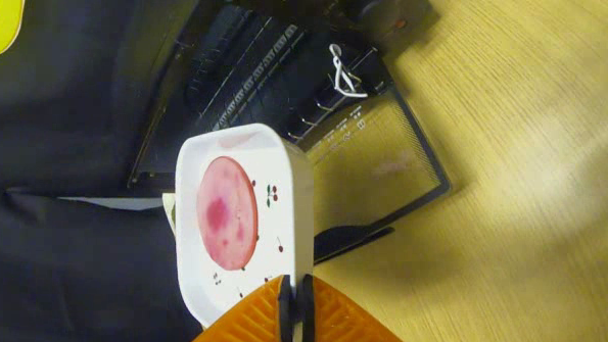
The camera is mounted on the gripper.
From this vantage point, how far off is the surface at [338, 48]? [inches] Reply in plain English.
The camera is separated from the surface at [338, 48] by 10.1 in.
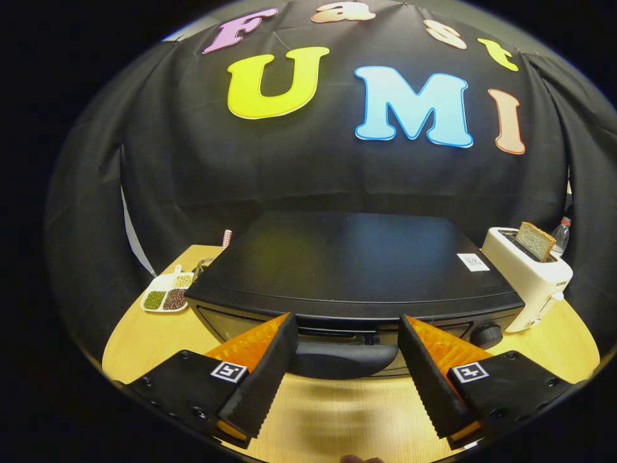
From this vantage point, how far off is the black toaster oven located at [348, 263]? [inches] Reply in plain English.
The camera is separated from the black toaster oven located at [348, 263] by 8.0 in.
